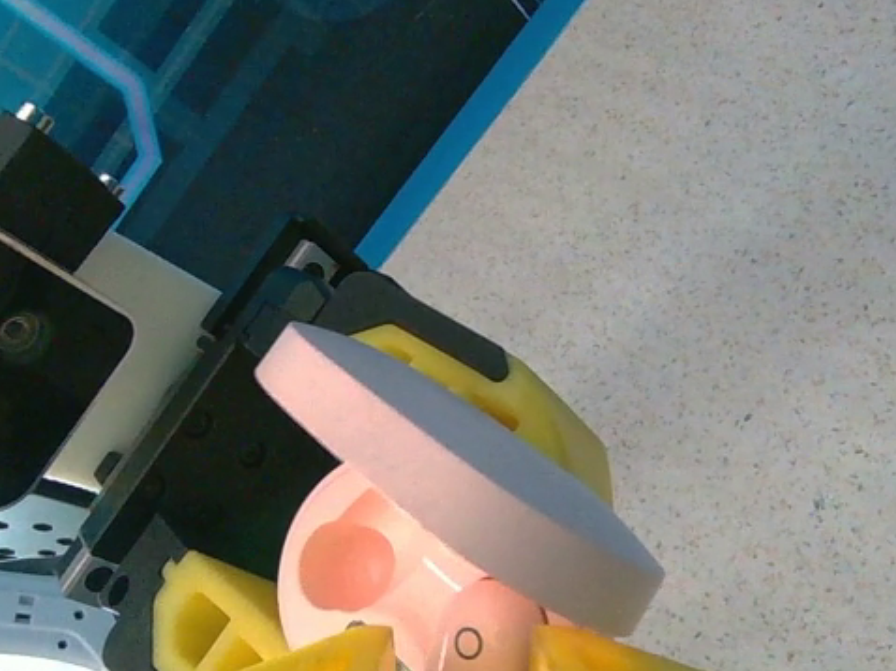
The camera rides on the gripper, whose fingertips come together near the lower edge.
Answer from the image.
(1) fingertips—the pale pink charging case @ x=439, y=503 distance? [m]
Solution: approximately 0.025 meters
